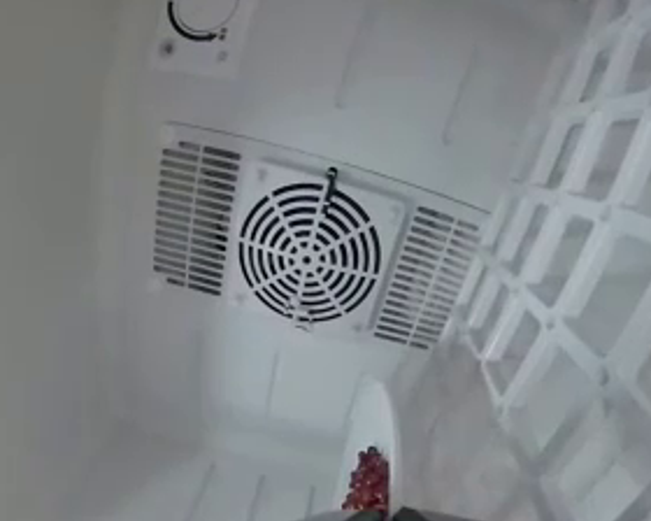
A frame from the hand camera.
Q: I need to know which of pixel (149, 445) and the fan grille at pixel (312, 252) is farther from the camera.
A: pixel (149, 445)
Q: What distance is pixel (305, 380) from the camera at in cm?
A: about 22.4cm
Q: Give me the depth of pixel (324, 152). Answer in cm.
A: about 18.3cm
